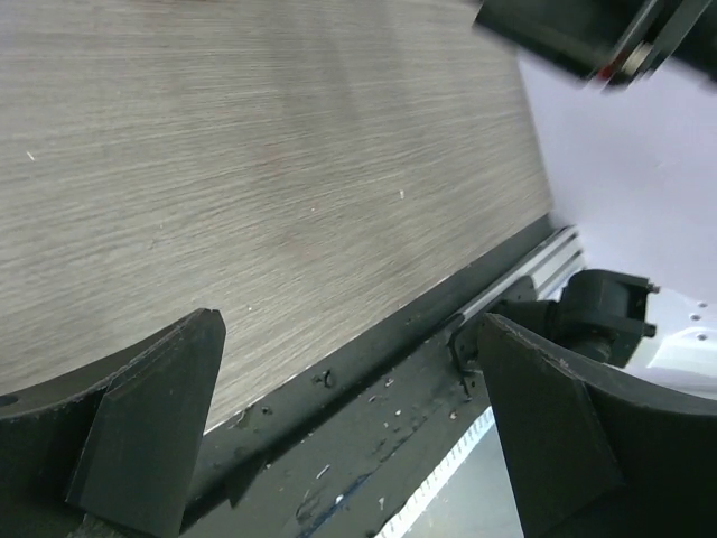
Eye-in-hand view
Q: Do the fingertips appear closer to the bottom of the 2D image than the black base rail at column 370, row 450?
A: no
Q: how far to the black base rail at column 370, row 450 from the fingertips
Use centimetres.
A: 23.6 cm
